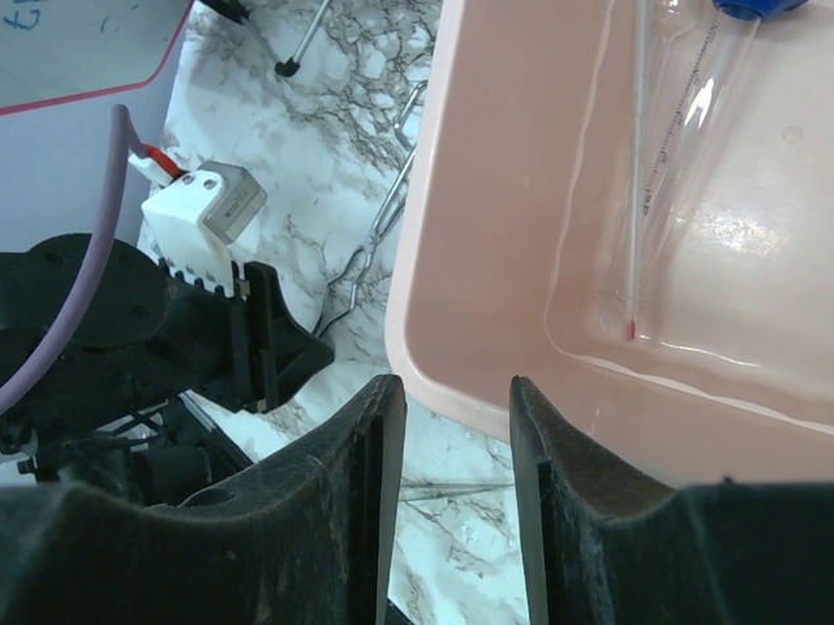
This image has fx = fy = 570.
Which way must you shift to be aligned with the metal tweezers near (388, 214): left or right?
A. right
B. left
B.
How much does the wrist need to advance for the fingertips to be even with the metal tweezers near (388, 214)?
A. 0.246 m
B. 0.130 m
A.
